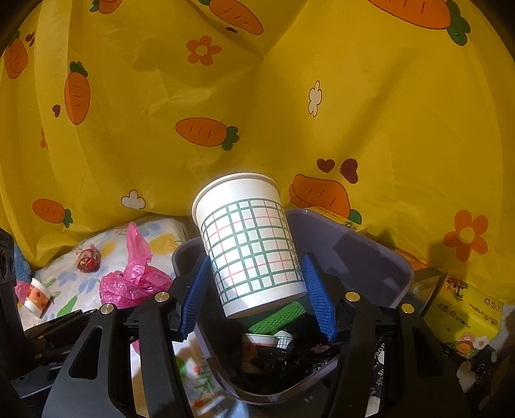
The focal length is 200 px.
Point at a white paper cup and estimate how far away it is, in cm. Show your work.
Pixel: (238, 212)
Edge pixels: (208, 254), (289, 231)
Size in pixels = √((289 − 208)² + (254 − 231)²) = 84 px
True size ≈ 5.0 cm
Distance from the camera = focal length × true size ÷ size in pixels = 200 × 5.0 ÷ 84 = 11.9 cm
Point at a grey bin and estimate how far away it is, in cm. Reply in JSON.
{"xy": [369, 269], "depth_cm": 23.3}
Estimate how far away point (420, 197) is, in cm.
22.7
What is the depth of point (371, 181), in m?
0.31
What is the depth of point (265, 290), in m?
0.09
